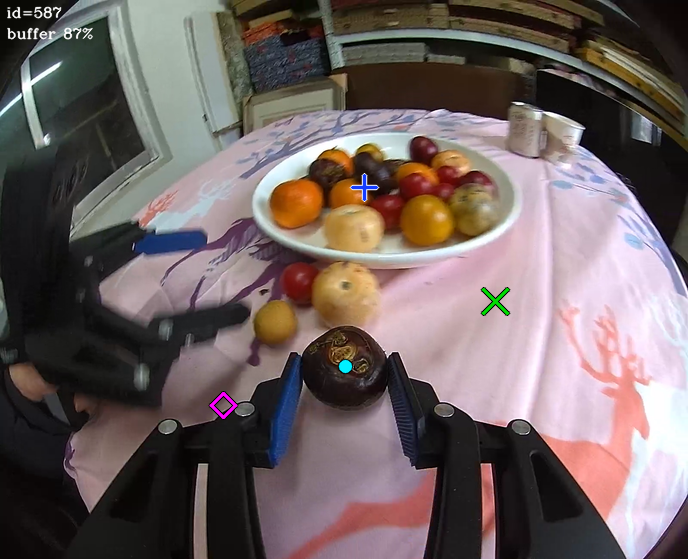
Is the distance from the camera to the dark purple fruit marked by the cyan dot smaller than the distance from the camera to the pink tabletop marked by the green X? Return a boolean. true
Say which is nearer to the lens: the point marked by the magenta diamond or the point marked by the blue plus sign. point marked by the magenta diamond
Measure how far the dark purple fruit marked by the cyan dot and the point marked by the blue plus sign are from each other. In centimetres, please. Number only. 15.5
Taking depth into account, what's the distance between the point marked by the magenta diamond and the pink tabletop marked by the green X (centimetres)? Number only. 18.7
